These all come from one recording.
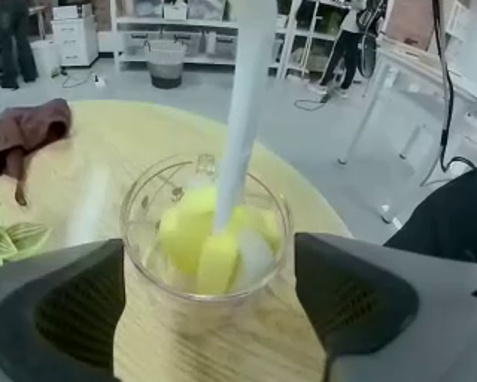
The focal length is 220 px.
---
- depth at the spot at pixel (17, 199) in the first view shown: 17.0 centimetres.
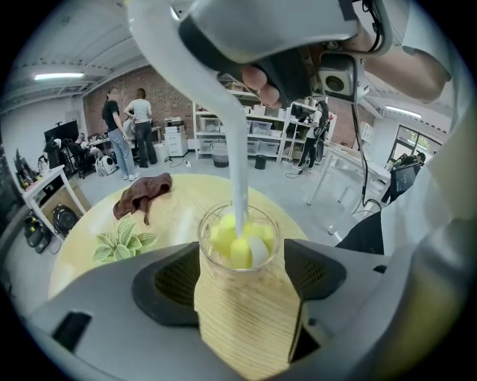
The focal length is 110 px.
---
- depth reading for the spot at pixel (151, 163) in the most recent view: 205.4 centimetres.
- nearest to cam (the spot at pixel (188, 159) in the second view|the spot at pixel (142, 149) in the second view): The spot at pixel (142, 149) in the second view.
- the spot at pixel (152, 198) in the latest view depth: 25.9 centimetres.
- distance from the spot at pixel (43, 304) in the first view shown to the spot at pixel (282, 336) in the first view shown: 16.1 centimetres.
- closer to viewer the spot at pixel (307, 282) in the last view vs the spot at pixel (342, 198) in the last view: The spot at pixel (307, 282) in the last view.
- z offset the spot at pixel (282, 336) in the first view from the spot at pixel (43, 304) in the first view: 11.5 centimetres.
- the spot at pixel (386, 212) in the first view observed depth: 121.8 centimetres.
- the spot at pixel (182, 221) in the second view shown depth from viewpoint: 21.8 centimetres.
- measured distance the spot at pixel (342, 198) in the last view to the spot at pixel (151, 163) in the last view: 367.4 centimetres.
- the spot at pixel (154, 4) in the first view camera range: 157.1 centimetres.
